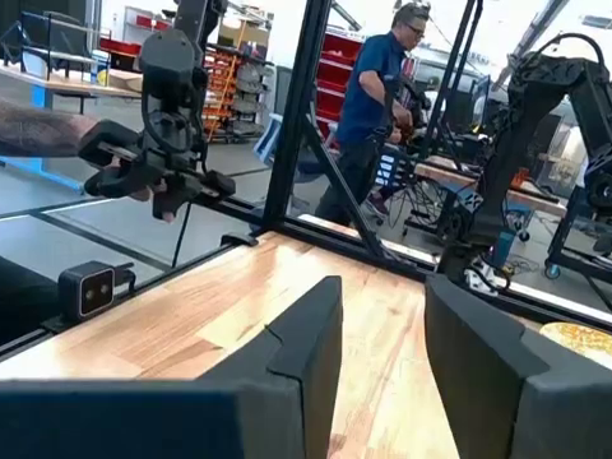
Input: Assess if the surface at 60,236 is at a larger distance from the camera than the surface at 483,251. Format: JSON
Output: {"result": true}
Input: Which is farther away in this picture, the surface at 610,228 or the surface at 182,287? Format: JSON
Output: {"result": "surface at 182,287"}
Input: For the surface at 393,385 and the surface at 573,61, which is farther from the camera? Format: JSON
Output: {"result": "surface at 573,61"}
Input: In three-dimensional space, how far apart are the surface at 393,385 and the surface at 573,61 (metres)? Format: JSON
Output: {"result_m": 0.481}
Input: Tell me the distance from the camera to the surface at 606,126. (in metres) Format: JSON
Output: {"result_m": 0.453}
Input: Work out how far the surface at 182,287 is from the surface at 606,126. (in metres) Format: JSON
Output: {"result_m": 0.558}
